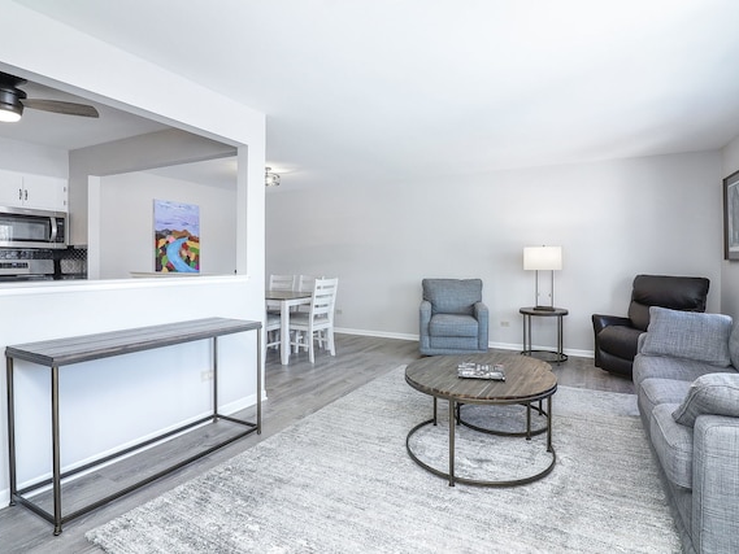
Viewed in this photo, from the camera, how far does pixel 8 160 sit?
454 cm

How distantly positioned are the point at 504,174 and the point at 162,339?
15.2ft

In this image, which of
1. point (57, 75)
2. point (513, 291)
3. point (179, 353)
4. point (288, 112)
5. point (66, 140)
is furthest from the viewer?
point (513, 291)

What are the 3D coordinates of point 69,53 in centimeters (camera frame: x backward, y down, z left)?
(-226, -118, 158)

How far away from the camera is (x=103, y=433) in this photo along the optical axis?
2508 mm

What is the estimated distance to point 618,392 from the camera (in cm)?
360

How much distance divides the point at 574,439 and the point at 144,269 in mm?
5676

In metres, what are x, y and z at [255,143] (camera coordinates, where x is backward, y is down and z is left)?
(-3.44, -1.09, 0.93)

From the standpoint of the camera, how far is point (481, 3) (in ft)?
6.48

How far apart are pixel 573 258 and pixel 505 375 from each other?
321 centimetres

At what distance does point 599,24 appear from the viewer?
2.09 meters

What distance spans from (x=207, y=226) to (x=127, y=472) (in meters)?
5.12

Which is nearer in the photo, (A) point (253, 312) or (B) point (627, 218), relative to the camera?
(A) point (253, 312)

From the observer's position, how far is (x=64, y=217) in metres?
4.96

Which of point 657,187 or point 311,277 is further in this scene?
point 311,277

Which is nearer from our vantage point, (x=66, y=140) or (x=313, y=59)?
(x=313, y=59)

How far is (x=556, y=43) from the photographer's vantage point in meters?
2.30

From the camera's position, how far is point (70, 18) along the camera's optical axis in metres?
2.19

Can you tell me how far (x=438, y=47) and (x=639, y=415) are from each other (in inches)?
114

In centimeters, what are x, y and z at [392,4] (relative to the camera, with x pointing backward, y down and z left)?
(-200, -131, -11)

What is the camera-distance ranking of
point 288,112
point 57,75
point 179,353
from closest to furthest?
point 57,75 < point 179,353 < point 288,112

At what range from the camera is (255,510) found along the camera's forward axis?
195cm

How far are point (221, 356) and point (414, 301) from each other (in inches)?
136
